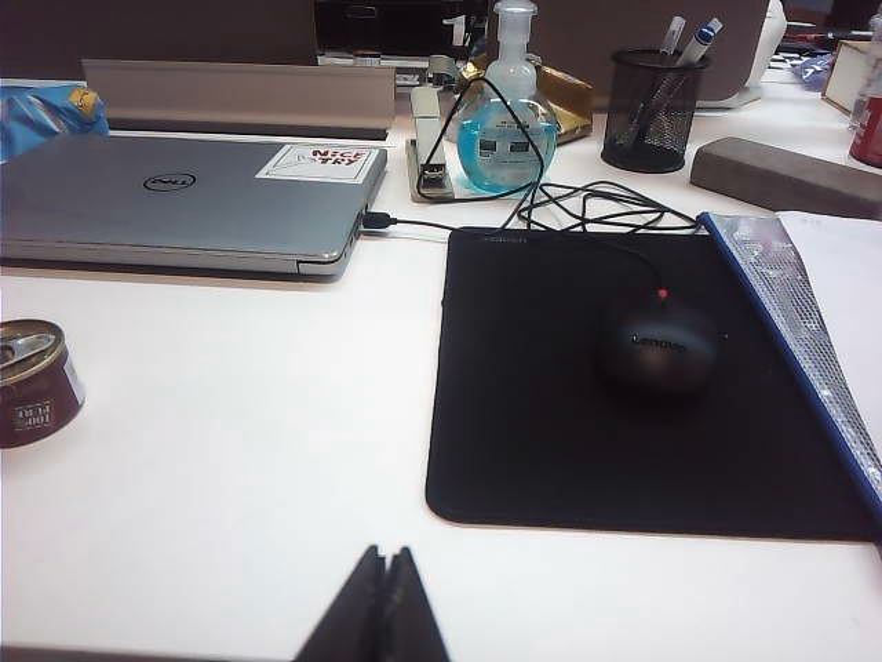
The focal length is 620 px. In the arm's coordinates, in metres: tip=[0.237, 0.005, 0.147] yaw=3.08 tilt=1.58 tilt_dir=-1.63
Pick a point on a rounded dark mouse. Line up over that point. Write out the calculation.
Rounded dark mouse: pixel (658, 346)
Going straight down, the gripper lands: below the image
Gap right in the image ≈ 0.114 m
Gap up in the image ≈ 0.211 m
Image right, in the arm's axes = (cos(yaw), sin(yaw)) = (cos(3.08), sin(3.08)) = (-0.998, 0.062)
Image up, in the arm's axes = (-sin(yaw), cos(yaw)) = (-0.062, -0.998)
Move = gap right × image right + gap up × image up = 0.114 × (-0.998, 0.062) + 0.211 × (-0.062, -0.998) = (-0.127, -0.204) m
Goal = tip + move = (0.237, 0.005) + (-0.127, -0.204) = (0.110, -0.199) m
Length of the move = √((-0.127)² + (-0.204)²) = 0.240 m
Lined up to begin with (within 0.02 m)? 0.240 ≥ 0.02, so no
